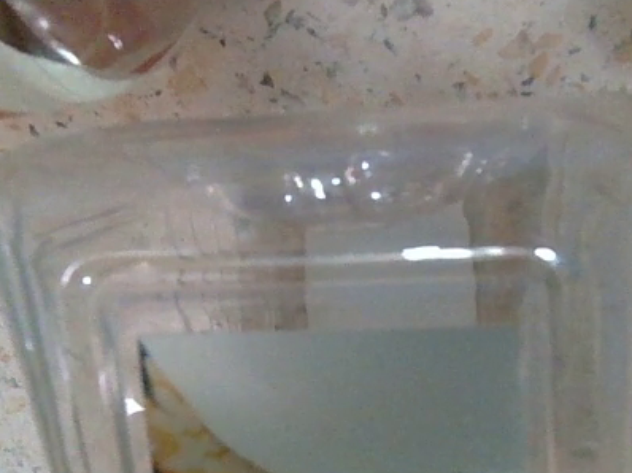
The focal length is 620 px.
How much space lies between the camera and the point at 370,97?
9.7 centimetres

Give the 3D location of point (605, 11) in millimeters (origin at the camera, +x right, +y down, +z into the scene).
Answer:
(41, -31, 87)

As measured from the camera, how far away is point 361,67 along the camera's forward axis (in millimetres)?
97

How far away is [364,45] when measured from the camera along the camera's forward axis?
0.096 m

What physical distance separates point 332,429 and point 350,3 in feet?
0.225

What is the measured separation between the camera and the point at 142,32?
0.065m

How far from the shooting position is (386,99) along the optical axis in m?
0.096

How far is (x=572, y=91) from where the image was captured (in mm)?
90

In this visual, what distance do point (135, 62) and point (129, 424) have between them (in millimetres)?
36

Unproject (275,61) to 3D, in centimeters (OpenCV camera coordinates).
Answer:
(-0.6, -2.7, 10.0)

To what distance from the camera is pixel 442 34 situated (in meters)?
0.093

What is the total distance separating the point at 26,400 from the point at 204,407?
0.295ft

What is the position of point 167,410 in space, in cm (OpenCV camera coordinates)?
(-1.2, 1.4, 5.1)

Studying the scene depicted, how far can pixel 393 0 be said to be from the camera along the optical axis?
94mm

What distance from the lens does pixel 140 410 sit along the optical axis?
0.170 feet

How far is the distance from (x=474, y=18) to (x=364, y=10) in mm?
16
